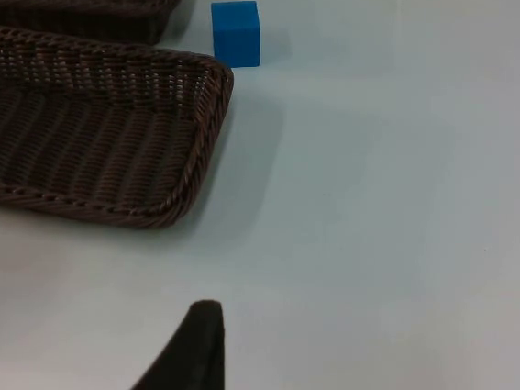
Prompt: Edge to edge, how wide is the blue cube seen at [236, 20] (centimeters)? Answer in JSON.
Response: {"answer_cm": 4.8}

